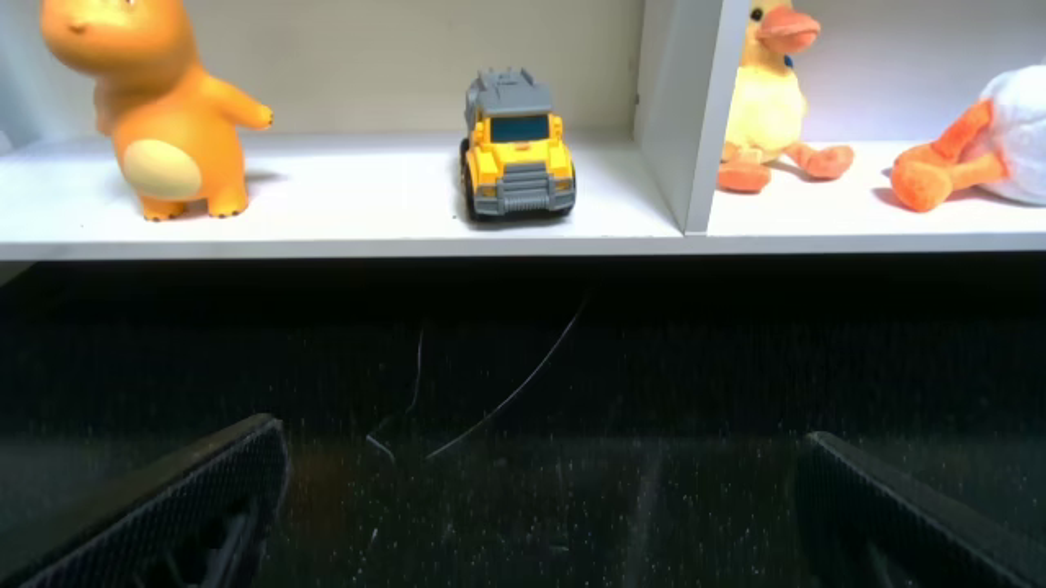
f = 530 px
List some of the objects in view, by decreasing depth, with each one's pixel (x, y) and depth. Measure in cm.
yellow plush duck: [767, 113]; 32.9 cm
white orange plush toy: [997, 146]; 29.4 cm
orange dinosaur toy: [172, 124]; 29.1 cm
yellow toy truck: [515, 157]; 28.7 cm

